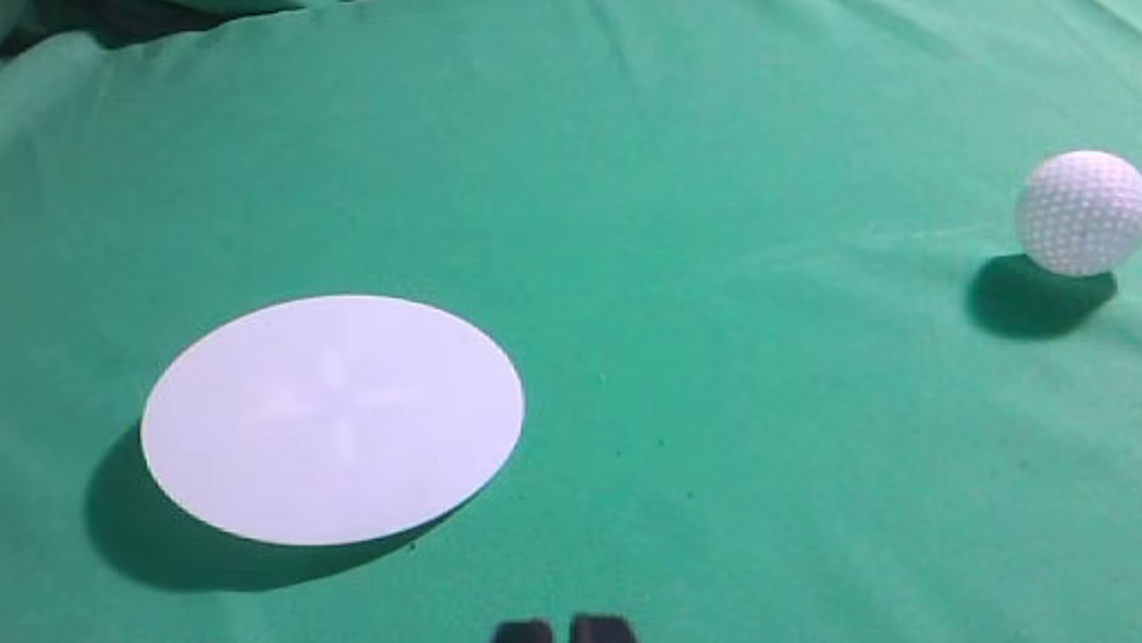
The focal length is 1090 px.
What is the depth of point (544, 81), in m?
0.55
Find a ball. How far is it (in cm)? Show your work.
Location: (1085, 208)
Endpoints: (1073, 278), (1093, 150)
Apparent size = √((1093 − 1073)² + (278 − 150)²) = 130 px
Real size ≈ 4.0 cm
Depth = focal length × real size / apparent size = 1090 × 4.0 / 130 = 33.5 cm
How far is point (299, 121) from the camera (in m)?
0.55
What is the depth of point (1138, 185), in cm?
34.3
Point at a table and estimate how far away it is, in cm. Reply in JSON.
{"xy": [769, 475], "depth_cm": 31.4}
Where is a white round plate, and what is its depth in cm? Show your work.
Location: (335, 419)
Endpoints: (141, 419), (524, 419)
Apparent size = 524 − 141 = 383 px
Real size ≈ 12.1 cm
Depth = focal length × real size / apparent size = 1090 × 12.1 / 383 = 34.4 cm
